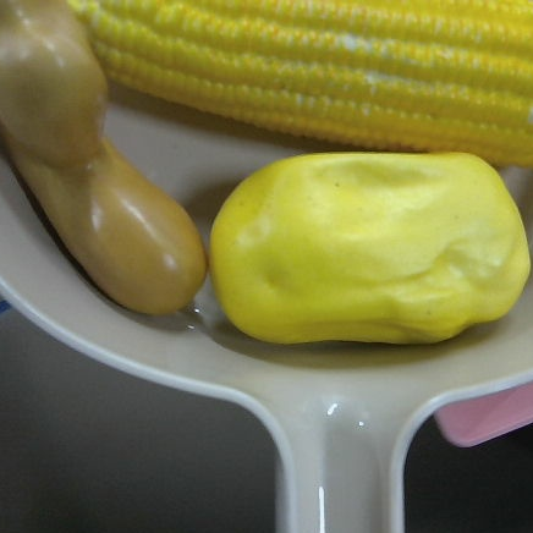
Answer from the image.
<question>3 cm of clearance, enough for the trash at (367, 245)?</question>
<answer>No.</answer>
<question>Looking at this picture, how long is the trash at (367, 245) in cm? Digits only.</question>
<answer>9.3</answer>
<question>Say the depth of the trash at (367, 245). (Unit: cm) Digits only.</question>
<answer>15.2</answer>
